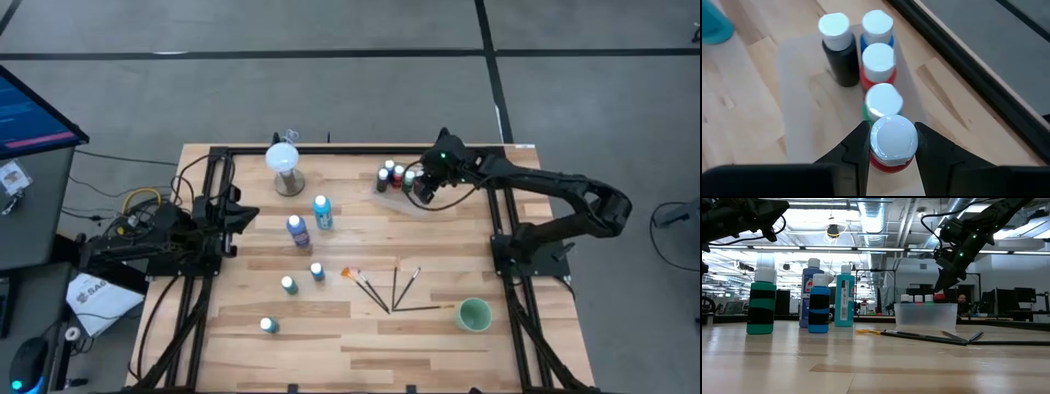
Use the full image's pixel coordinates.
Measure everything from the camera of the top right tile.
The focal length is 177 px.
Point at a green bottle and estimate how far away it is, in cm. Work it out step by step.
Position in the image: (882, 103)
Edges: (864, 107), (900, 95)
Span in pixels = √((900 - 864)² + (107 - 95)²) = 38 px
True span ≈ 2.5 cm
Depth = focal length × true span / span in pixels = 177 × 2.5 / 38 = 11.6 cm
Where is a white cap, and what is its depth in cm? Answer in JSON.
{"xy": [892, 137], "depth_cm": 9.2}
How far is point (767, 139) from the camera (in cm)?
21.5
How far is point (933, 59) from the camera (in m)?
0.260
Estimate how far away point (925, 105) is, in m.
0.235
